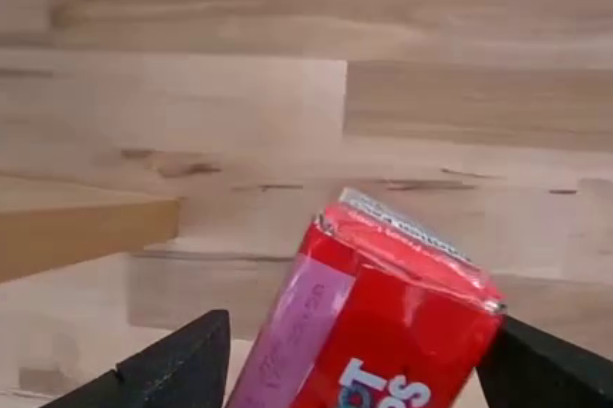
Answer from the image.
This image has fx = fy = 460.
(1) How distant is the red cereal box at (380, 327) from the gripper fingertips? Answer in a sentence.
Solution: The gap between the jaw tips and the red cereal box at (380, 327) is about 2.6 centimetres.
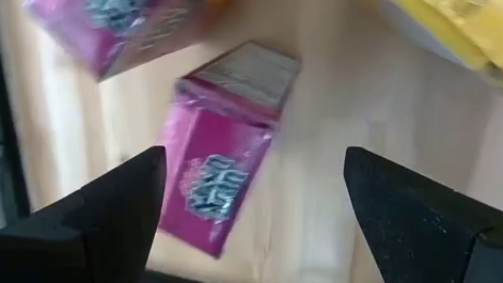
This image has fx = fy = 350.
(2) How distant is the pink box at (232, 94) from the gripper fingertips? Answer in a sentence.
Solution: The gap between the jaw tips and the pink box at (232, 94) is about 3.7 centimetres.
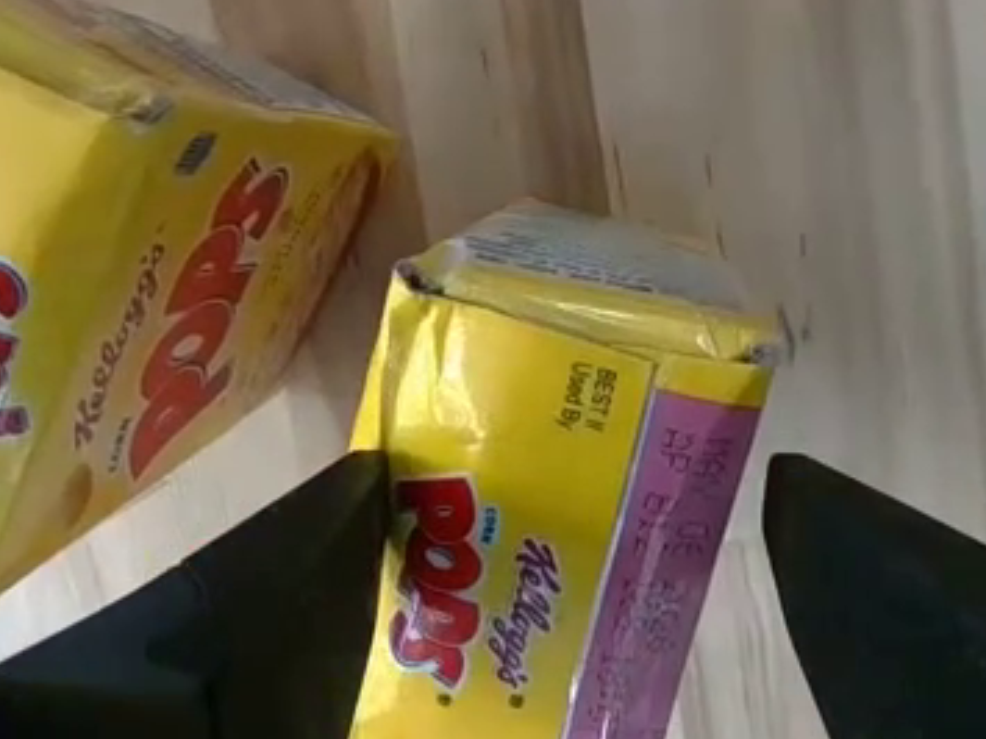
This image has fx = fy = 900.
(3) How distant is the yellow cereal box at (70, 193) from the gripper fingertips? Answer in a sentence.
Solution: The gap between the jaw tips and the yellow cereal box at (70, 193) is about 6.9 centimetres.
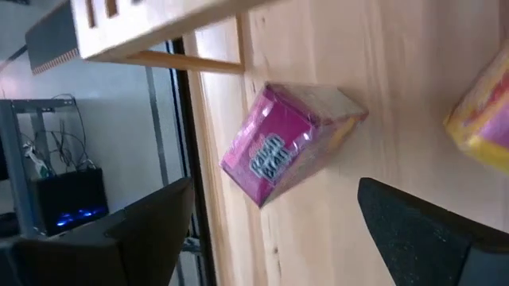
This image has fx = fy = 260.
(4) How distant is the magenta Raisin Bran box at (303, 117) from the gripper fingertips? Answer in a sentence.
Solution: The gap between the jaw tips and the magenta Raisin Bran box at (303, 117) is about 5.3 centimetres.
